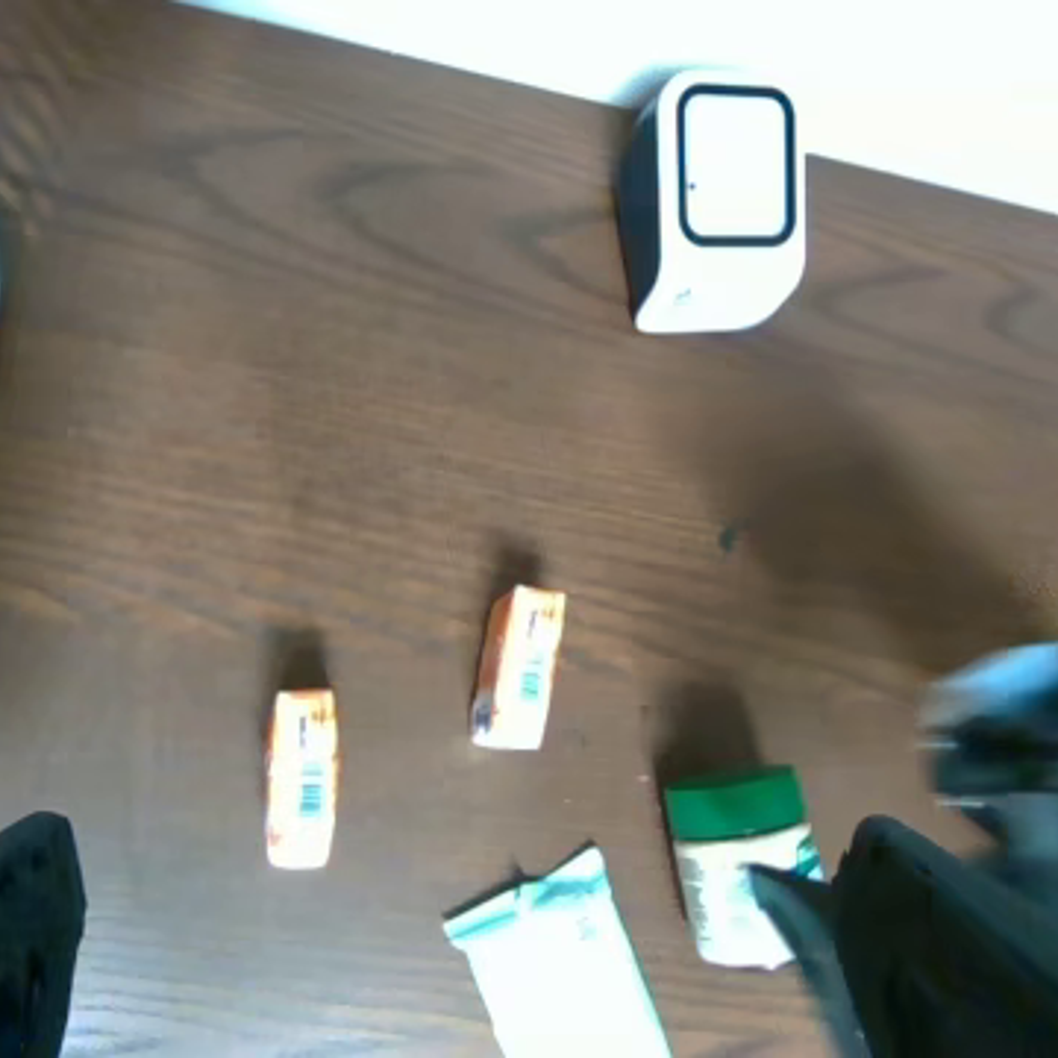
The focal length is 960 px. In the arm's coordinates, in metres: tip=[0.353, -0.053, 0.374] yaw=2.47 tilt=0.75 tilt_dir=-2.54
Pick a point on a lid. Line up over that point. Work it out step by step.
Lid: pixel (727, 806)
Going straight down, the gripper lands at: (234, 792)
Gap right in the image ≈ 0.224 m
Gap up in the image ≈ -0.004 m
Image right, in the arm's axes = (cos(yaw), sin(yaw)) = (cos(2.47), sin(2.47)) = (-0.783, 0.622)
Image up, in the arm's axes = (-sin(yaw), cos(yaw)) = (-0.622, -0.783)
Move = gap right × image right + gap up × image up = 0.224 × (-0.783, 0.622) + (-0.004) × (-0.622, -0.783) = (-0.173, 0.142) m
Goal = tip + move = (0.353, -0.053) + (-0.173, 0.142) = (0.180, 0.089) m
Length of the move = √((-0.173)² + 0.142²) = 0.224 m
Lined up before moving (within 0.02 m)? 0.224 ≥ 0.02, so no
